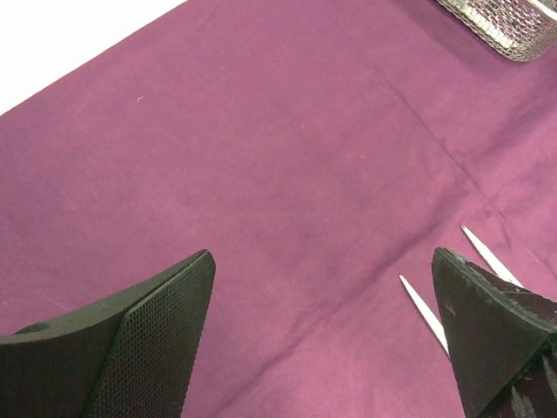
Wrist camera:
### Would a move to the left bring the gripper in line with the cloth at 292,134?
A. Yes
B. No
A.

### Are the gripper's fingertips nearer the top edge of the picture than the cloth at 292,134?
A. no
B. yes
A.

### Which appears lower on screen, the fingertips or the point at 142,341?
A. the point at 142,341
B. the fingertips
A.

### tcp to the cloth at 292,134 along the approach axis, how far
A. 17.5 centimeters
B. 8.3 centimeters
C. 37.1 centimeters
A.

